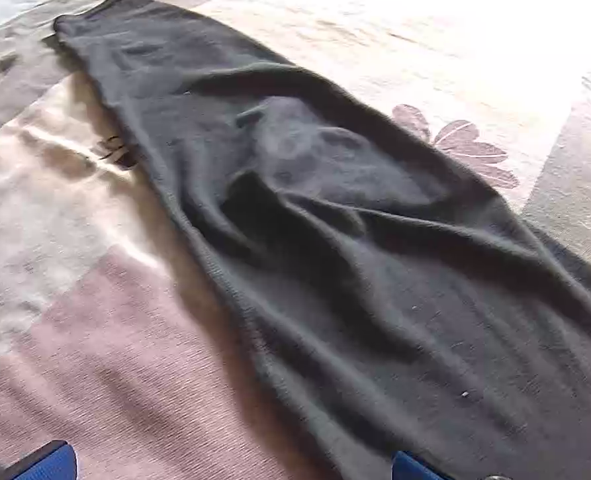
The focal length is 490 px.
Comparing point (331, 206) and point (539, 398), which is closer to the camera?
point (539, 398)

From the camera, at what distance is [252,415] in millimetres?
194

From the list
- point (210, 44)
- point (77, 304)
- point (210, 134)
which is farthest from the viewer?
point (210, 44)

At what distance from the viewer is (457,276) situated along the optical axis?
23.9 centimetres

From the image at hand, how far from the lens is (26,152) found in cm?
30.8

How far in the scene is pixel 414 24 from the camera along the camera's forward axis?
0.420m

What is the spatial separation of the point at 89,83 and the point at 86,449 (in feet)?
0.950

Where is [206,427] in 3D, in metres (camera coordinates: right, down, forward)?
(-0.036, 0.077, 0.191)

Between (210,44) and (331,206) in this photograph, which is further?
(210,44)

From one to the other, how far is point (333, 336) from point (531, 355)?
96 mm

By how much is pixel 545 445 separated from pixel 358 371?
9.1 centimetres

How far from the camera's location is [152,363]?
0.209 metres

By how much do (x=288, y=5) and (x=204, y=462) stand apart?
412 mm

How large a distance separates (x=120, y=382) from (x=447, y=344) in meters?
0.149

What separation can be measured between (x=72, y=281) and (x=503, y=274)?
0.731 ft

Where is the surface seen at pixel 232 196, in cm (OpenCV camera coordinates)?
(-3.4, -2.4, 27.0)

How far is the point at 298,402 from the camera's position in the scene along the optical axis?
0.625ft

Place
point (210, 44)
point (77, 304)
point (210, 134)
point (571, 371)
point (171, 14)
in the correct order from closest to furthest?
point (571, 371)
point (77, 304)
point (210, 134)
point (210, 44)
point (171, 14)

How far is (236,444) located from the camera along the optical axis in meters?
0.186

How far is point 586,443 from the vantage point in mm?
179

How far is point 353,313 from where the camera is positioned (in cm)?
22.2

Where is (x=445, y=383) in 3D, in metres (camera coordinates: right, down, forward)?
(0.066, 0.059, 0.200)

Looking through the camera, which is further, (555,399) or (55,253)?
(55,253)
